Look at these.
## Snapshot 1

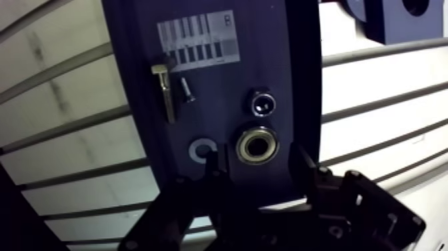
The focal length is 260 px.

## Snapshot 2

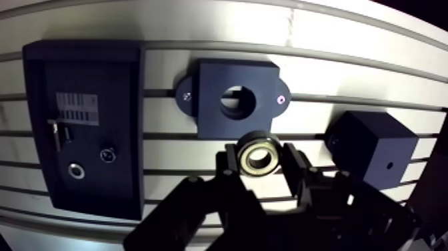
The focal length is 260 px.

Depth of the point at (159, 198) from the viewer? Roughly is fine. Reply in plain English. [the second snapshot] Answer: Maybe 321 millimetres.
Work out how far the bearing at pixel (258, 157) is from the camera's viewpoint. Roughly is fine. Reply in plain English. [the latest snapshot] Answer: I'd say 183 millimetres.
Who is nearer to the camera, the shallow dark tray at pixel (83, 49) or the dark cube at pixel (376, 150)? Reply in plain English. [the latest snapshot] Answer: The shallow dark tray is nearer the lens.
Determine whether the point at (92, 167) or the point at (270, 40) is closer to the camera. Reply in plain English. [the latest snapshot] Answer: The point at (270, 40).
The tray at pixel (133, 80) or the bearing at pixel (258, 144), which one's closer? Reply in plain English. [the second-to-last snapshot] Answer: The tray, I think.
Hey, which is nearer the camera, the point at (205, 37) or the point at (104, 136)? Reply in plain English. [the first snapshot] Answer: The point at (205, 37), by the look of it.
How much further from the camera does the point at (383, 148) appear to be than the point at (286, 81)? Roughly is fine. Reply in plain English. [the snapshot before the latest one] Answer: The point at (383, 148) is 46 millimetres farther back.
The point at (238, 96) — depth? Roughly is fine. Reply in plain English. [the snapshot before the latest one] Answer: Roughly 183 millimetres.
